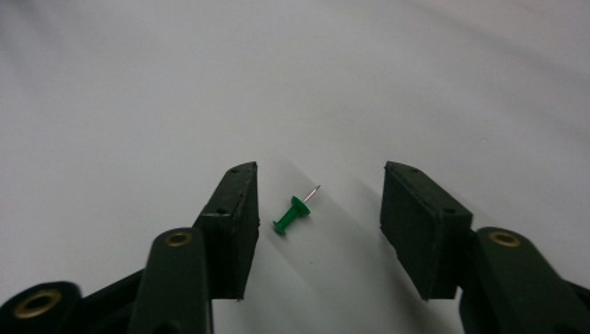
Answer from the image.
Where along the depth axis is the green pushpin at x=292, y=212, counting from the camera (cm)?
11.4 cm

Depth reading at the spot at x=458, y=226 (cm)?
6.6 cm

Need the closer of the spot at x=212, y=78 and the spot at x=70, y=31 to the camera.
The spot at x=212, y=78

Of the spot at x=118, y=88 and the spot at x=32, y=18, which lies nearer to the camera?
The spot at x=118, y=88

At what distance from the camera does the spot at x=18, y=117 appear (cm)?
15.5 cm

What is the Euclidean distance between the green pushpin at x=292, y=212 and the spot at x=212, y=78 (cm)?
8.5 cm

